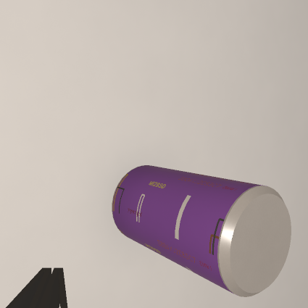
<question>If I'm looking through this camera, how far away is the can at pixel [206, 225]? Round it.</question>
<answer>19 centimeters</answer>
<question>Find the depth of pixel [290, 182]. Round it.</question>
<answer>43 centimeters</answer>
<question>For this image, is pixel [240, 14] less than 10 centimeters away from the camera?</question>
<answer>No</answer>
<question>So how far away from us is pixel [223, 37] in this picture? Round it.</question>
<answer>34 centimeters</answer>
